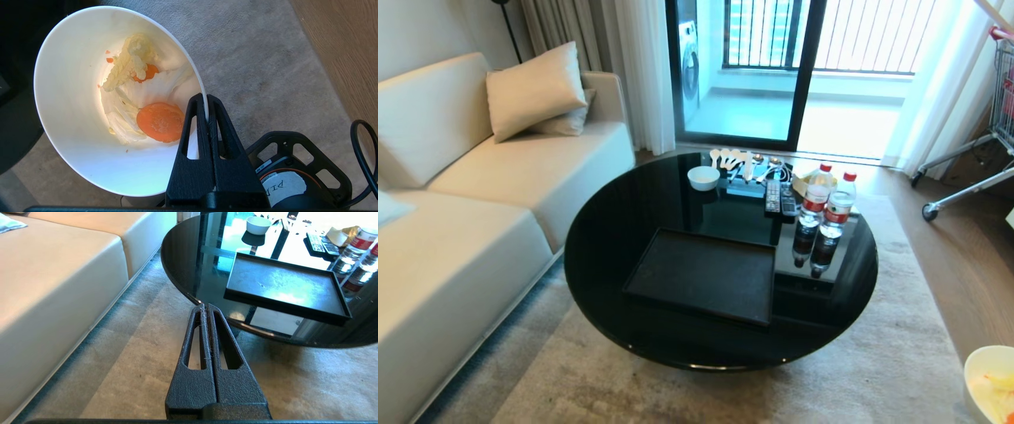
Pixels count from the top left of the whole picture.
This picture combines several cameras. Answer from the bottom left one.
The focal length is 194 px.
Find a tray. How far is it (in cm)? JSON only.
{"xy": [283, 286], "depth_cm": 62.4}
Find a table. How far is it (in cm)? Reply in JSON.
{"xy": [189, 264], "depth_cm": 68.6}
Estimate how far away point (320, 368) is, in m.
0.921
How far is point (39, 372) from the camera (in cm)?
63.4
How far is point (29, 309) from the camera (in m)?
0.540
